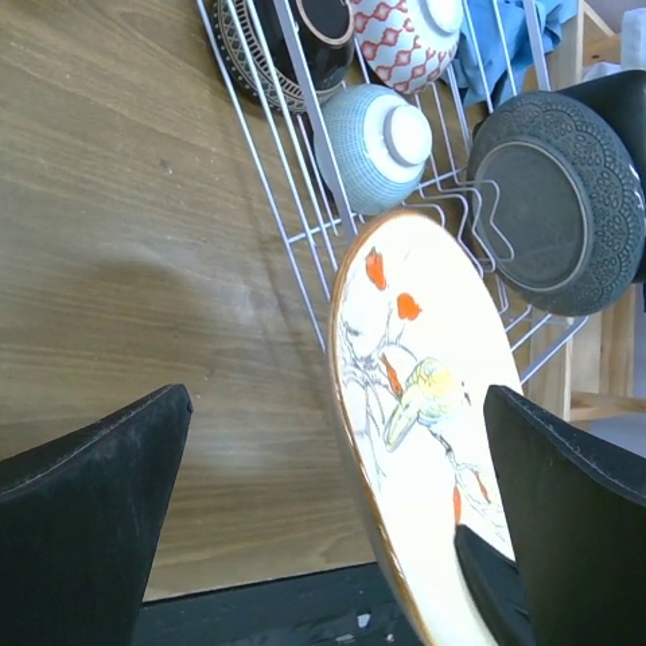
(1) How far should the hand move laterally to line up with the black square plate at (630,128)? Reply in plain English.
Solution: Centering the tool tip on the black square plate at (630,128) calls for a sideways translation of 23.6 centimetres to the right.
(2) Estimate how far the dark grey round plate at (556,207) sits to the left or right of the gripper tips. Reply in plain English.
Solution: Compared with the fingertips, the dark grey round plate at (556,207) sits off to the side by 18.0 centimetres to the right.
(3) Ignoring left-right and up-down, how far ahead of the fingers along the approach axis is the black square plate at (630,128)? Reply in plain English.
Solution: The gripper's remaining advance to be level with the black square plate at (630,128) is 32.9 centimetres.
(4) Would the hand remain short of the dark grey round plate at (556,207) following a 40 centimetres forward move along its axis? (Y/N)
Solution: N
